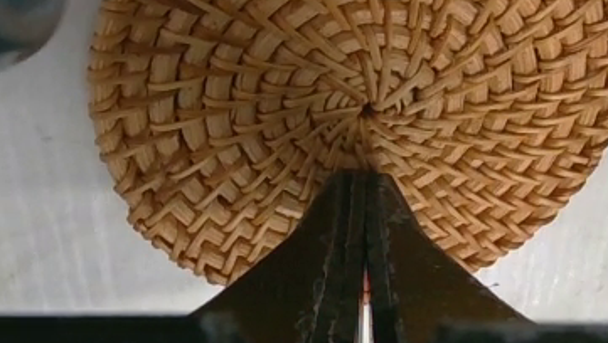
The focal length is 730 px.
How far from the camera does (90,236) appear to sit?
6.11 inches

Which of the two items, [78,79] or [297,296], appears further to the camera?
[78,79]

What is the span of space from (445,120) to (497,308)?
65 mm

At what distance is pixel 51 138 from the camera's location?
0.459ft

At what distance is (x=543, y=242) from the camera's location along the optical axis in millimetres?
174

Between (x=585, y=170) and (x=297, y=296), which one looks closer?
(x=297, y=296)

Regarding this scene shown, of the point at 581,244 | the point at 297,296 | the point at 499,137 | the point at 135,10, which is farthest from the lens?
the point at 581,244

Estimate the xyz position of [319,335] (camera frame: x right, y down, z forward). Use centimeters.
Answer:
(0.2, 1.6, 7.3)

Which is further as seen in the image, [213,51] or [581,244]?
[581,244]

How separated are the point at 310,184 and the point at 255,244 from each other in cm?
1.7

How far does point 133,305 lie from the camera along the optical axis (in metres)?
0.17

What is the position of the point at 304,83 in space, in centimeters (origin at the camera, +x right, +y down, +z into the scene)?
(0.0, -1.6, 13.2)

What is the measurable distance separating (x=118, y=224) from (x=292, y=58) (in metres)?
0.05

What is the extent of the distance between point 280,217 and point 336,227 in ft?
0.12

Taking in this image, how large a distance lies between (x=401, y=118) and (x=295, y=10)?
3.1 cm

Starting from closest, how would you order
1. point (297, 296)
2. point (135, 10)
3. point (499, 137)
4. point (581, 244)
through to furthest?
point (297, 296), point (135, 10), point (499, 137), point (581, 244)

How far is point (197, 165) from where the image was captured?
0.14 m

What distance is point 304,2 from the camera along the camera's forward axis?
123 mm

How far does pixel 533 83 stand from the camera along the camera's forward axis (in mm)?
138

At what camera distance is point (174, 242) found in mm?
148

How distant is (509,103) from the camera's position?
140mm

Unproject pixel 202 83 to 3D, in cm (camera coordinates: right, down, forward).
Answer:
(-1.7, -1.6, 13.0)
